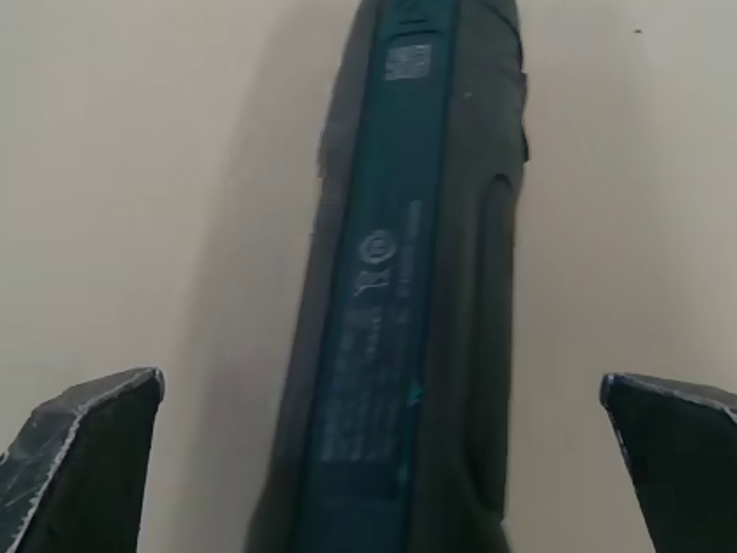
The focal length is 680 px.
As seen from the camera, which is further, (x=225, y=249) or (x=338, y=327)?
(x=225, y=249)

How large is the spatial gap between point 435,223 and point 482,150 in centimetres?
2.2

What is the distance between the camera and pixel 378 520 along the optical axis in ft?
0.246

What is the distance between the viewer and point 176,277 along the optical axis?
0.137 meters

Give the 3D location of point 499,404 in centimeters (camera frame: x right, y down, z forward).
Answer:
(1.7, 1.7, 8.8)

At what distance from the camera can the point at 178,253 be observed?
14.0 cm

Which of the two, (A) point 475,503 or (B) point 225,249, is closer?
(A) point 475,503

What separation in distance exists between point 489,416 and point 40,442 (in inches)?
2.05

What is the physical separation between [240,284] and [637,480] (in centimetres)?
8.1

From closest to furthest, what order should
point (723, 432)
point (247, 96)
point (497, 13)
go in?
point (723, 432)
point (497, 13)
point (247, 96)

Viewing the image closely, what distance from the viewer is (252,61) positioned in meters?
0.164

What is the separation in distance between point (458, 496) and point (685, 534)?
0.094 ft

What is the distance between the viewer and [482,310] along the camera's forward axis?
90 millimetres

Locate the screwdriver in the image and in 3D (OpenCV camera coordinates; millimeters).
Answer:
[402,336], at (4, 8, 85)

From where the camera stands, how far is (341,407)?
8.2cm

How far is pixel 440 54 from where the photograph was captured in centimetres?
11.4

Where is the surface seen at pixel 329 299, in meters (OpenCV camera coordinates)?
(-0.005, 0.003, 0.089)

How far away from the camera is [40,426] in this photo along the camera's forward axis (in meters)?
0.072
